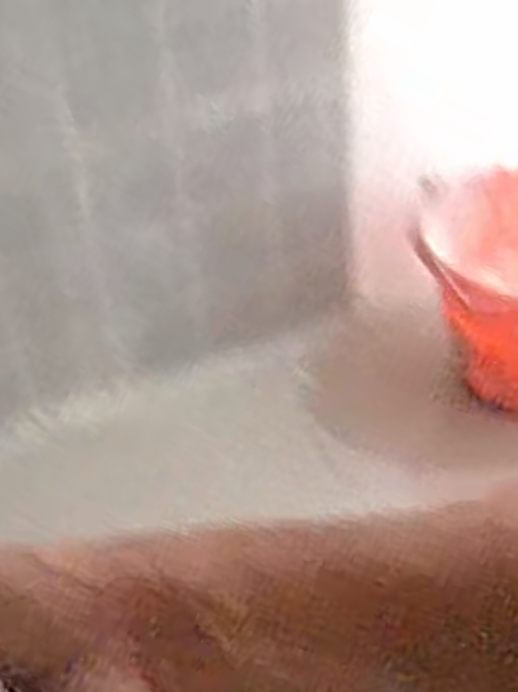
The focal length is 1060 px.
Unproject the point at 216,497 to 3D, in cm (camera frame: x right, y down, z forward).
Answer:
(-4.0, 14.4, 100.6)

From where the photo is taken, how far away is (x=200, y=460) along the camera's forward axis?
993 millimetres

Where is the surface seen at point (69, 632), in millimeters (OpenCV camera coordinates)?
(-61, 93, 343)

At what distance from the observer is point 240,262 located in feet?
3.16

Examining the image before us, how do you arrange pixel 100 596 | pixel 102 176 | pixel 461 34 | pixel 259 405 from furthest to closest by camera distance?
pixel 461 34 → pixel 259 405 → pixel 102 176 → pixel 100 596

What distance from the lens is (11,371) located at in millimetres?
923

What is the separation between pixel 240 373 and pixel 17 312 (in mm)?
203

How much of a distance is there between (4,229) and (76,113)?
0.350 feet

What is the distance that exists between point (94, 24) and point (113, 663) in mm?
608

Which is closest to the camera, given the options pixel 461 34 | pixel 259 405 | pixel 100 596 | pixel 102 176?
pixel 100 596

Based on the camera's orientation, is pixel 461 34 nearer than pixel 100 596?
No

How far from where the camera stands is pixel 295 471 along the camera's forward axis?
1.00 metres

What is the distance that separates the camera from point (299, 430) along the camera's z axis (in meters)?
0.99

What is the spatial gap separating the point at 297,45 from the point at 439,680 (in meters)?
0.66

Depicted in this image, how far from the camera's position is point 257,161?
0.94 metres

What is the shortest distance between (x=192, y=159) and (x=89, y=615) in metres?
0.62

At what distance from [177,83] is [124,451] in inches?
12.70

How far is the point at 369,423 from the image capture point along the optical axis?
39.20 inches

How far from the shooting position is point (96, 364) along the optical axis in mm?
944

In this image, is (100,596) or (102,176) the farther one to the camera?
(102,176)

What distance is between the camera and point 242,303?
3.192 ft

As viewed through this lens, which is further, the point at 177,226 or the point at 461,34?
the point at 461,34

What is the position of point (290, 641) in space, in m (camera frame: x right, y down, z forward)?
(0.011, 0.105, 0.371)
